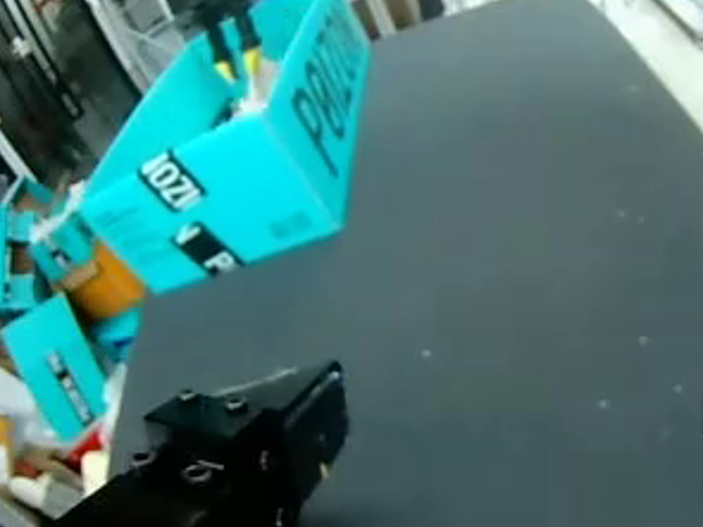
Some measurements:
Out of point 203,17 and point 156,67, which one is the farther away?
point 156,67
How far is the table at 511,211 from point 156,67? I need it in cm. Round it. Number only.
382
The table at 511,211 — depth? I need it in cm. Round it. Number only.
43
Next, the distance between point 203,17 and point 473,79. I need it in cm. Round it. Number only.
36
please estimate depth for point 444,525
I need it in cm. Round it. Number only.
30
